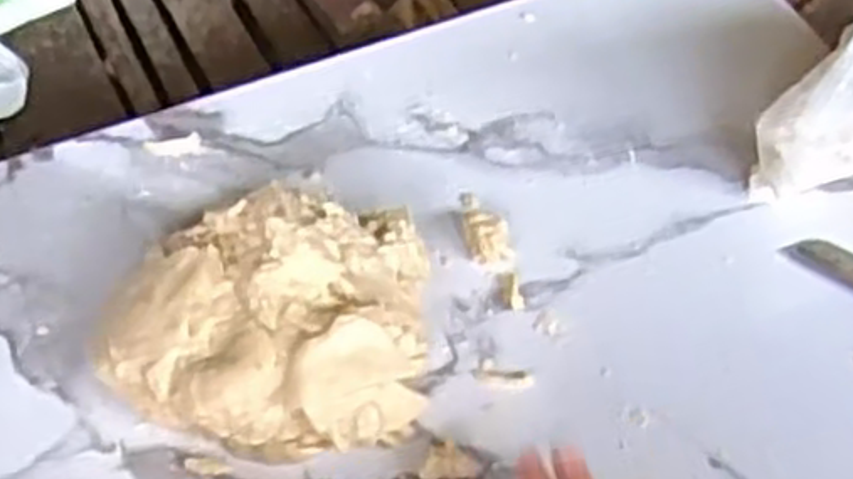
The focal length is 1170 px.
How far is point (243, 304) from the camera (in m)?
0.45
